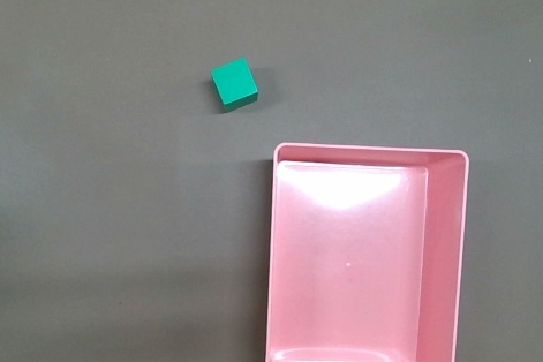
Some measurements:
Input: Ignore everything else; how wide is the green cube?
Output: 1.9in
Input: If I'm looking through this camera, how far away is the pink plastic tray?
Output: 25.7in
